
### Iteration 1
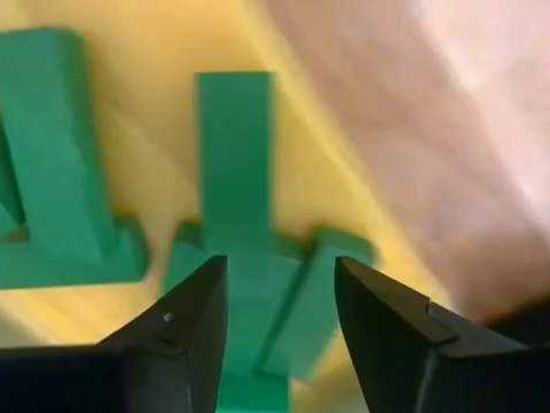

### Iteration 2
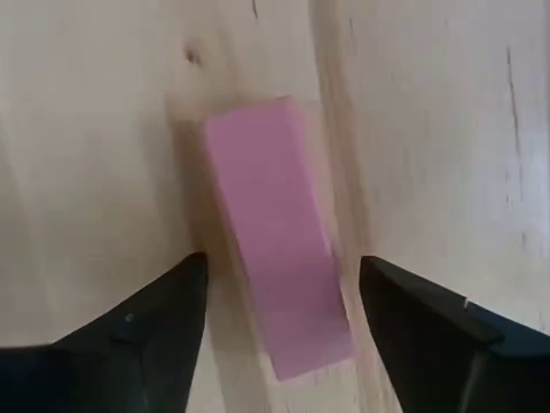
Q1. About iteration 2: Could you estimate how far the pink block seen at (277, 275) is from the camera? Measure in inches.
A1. About 4 inches

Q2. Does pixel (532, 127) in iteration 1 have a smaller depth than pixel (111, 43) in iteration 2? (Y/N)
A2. N

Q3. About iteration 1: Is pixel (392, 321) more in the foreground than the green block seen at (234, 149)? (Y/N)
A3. Y

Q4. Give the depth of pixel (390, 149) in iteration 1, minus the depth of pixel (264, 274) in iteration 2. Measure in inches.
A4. 2 inches

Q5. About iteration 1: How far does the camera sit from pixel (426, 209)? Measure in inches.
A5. About 6 inches

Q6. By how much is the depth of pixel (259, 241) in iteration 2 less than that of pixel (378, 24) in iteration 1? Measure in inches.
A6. 1 inch

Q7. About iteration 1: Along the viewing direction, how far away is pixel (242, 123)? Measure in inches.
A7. About 5 inches

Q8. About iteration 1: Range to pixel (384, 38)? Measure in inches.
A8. About 5 inches

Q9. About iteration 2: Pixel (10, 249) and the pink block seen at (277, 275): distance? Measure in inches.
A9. About 3 inches

